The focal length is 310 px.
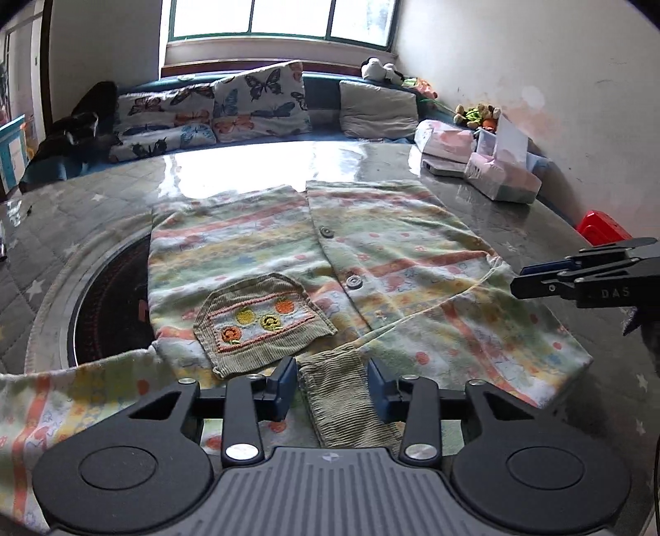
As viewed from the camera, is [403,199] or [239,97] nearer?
[403,199]

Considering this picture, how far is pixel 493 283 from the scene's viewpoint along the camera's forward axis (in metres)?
0.238

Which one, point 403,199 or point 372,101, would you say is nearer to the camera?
point 403,199

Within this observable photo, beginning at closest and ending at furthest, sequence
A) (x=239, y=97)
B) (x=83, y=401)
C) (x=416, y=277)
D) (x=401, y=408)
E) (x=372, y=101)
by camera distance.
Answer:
(x=401, y=408) → (x=83, y=401) → (x=416, y=277) → (x=239, y=97) → (x=372, y=101)

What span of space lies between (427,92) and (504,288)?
2.445 metres

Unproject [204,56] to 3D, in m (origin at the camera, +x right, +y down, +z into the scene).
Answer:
(-0.999, -1.830, 1.719)

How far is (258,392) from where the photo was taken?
9.7 centimetres

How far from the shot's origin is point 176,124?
4.404ft

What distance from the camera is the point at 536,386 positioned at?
0.171m

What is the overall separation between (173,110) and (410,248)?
1.686 metres

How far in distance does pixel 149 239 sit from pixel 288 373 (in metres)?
0.226

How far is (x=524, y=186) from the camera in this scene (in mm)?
427

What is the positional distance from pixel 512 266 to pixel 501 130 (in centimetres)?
27.3

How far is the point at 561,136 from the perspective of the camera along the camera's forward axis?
4.149 feet

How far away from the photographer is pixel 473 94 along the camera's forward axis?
1.755m

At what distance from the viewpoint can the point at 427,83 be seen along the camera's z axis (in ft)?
6.633

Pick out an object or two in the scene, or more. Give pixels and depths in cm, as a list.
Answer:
- cardigan (371, 264): 26.1 cm

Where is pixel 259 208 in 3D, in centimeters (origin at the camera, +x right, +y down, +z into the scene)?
(-7.7, -8.7, 31.0)
